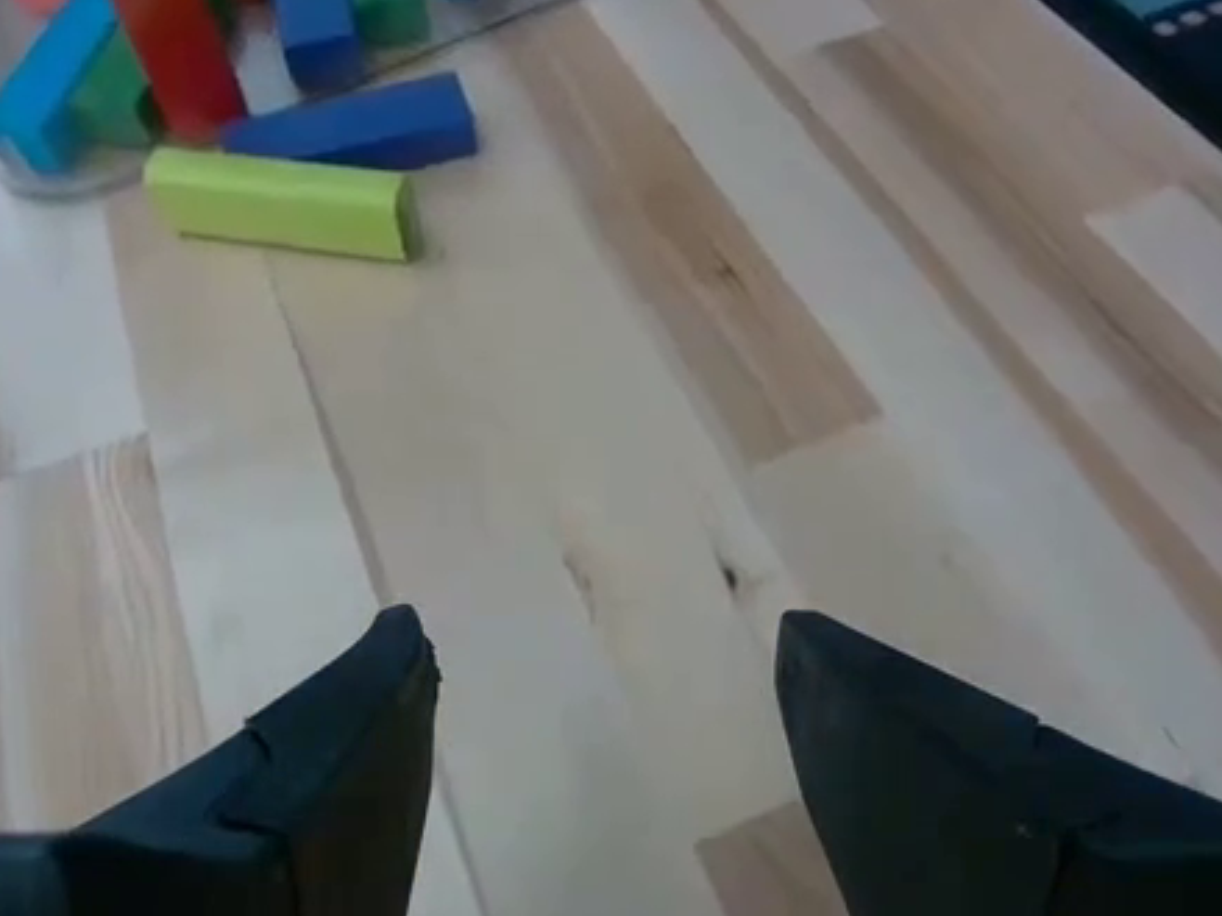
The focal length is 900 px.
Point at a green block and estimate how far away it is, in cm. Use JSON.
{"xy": [109, 104], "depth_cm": 28.2}
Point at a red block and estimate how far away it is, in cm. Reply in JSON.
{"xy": [210, 93], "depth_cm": 28.0}
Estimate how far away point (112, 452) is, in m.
0.23
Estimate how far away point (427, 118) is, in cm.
27.4
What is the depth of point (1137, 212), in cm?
25.4
